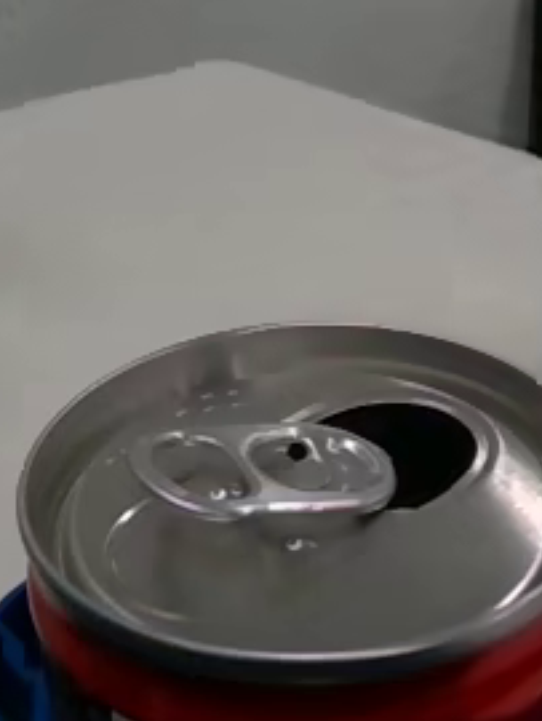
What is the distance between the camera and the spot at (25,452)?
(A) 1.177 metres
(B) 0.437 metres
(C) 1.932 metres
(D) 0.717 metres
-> (B) 0.437 metres
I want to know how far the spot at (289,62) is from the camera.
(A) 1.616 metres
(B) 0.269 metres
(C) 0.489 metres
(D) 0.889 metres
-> (A) 1.616 metres
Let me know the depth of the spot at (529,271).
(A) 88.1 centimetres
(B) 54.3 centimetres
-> (B) 54.3 centimetres
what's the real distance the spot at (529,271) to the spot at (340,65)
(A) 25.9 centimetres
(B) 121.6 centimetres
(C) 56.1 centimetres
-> (B) 121.6 centimetres
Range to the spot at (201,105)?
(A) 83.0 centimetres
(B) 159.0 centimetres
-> (A) 83.0 centimetres
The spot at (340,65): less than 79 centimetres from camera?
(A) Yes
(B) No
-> (B) No
